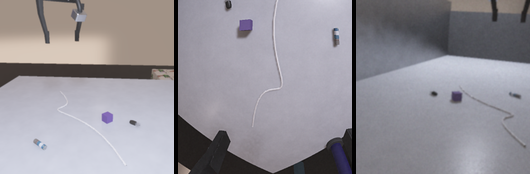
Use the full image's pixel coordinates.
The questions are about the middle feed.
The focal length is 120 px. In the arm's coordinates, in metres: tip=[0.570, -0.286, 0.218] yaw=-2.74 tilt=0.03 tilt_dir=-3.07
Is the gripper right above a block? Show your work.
Block: pixel (246, 24)
Where the gripper would land: (282, 63)
Gap right in the image ≈ -0.091 m
Gap up in the image ≈ 0.120 m
Image right, in the arm's axes = (cos(yaw), sin(yaw)) = (cos(-2.74), sin(-2.74)) = (-0.920, -0.391)
Image up, in the arm's axes = (-sin(yaw), cos(yaw)) = (0.391, -0.920)
Move = gap right × image right + gap up × image up = -0.091 × (-0.920, -0.391) + 0.120 × (0.391, -0.920) = (0.131, -0.075) m
Target = tip + move = (0.570, -0.286) + (0.131, -0.075) = (0.701, -0.361) m
Length of the move = √(0.131² + (-0.075)²) = 0.151 m
Lined up (within 0.02 m)? 0.151 ≥ 0.02, so no
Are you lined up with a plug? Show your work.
Plug: pixel (227, 2)
Where the gripper would land: (282, 63)
Gap right in the image ≈ -0.145 m
Gap up in the image ≈ 0.201 m
Image right, in the arm's axes = (cos(yaw), sin(yaw)) = (cos(-2.74), sin(-2.74)) = (-0.920, -0.391)
Image up, in the arm's axes = (-sin(yaw), cos(yaw)) = (0.391, -0.920)
Move = gap right × image right + gap up × image up = -0.145 × (-0.920, -0.391) + 0.201 × (0.391, -0.920) = (0.212, -0.128) m
Target = tip + move = (0.570, -0.286) + (0.212, -0.128) = (0.782, -0.414) m
Length of the move = √(0.212² + (-0.128)²) = 0.248 m
Lined up (within 0.02 m)? 0.248 ≥ 0.02, so no
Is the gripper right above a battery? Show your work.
Battery: pixel (336, 36)
Where the gripper would land: (282, 63)
Gap right in the image ≈ 0.156 m
Gap up in the image ≈ 0.090 m
Image right, in the arm's axes = (cos(yaw), sin(yaw)) = (cos(-2.74), sin(-2.74)) = (-0.920, -0.391)
Image up, in the arm's axes = (-sin(yaw), cos(yaw)) = (0.391, -0.920)
Move = gap right × image right + gap up × image up = 0.156 × (-0.920, -0.391) + 0.090 × (0.391, -0.920) = (-0.108, -0.144) m
Target = tip + move = (0.570, -0.286) + (-0.108, -0.144) = (0.462, -0.430) m
Length of the move = √((-0.108)² + (-0.144)²) = 0.180 m
Lined up (within 0.02 m)? 0.180 ≥ 0.02, so no
